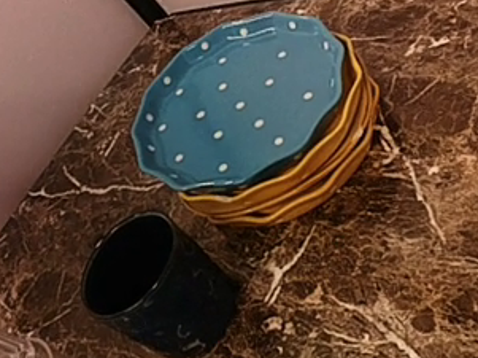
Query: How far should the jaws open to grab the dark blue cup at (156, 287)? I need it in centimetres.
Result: 7.9 cm
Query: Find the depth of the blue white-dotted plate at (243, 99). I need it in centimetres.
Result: 45.8 cm
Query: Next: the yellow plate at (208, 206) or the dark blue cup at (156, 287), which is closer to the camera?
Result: the dark blue cup
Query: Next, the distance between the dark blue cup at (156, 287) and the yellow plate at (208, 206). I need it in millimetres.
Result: 100 mm
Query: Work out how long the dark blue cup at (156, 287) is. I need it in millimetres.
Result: 117 mm
